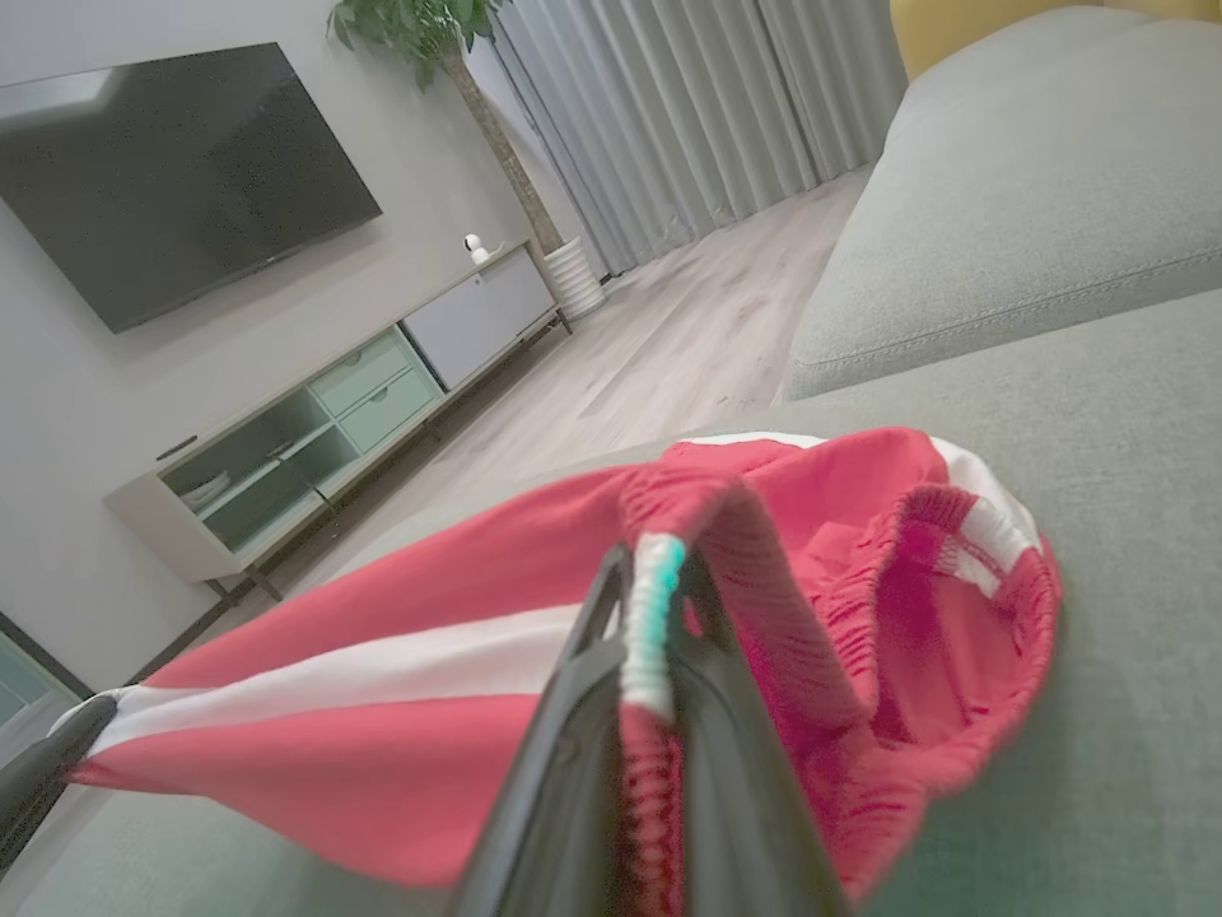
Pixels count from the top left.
Would the television seen at (167, 167) go between two walls 30 cm apart? Answer yes or no.
No.

Depth reading at the television seen at (167, 167), in cm?
Around 194.2 cm.

For the log: distance between the television seen at (167, 167) and the garment seen at (336, 717), in cm?
Around 254.8 cm.

